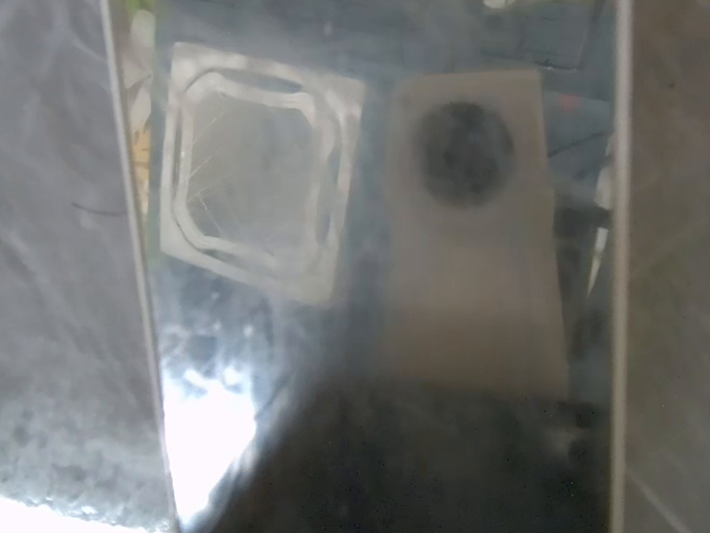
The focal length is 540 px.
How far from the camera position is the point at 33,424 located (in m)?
0.094

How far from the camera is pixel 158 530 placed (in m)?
0.097

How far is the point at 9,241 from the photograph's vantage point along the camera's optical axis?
0.088 metres

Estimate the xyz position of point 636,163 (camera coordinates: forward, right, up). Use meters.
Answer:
(0.085, 0.045, 0.015)

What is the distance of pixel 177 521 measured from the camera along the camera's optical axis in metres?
0.079

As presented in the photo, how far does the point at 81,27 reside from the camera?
82 millimetres

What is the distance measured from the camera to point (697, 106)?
8.4 centimetres

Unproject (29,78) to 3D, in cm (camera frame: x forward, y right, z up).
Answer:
(8.4, -4.9, 2.7)

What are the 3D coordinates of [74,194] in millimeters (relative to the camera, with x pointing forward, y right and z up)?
(87, -44, 11)

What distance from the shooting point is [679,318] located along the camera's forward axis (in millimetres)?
90

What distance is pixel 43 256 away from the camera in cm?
8.8

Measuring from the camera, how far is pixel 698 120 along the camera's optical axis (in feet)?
0.276
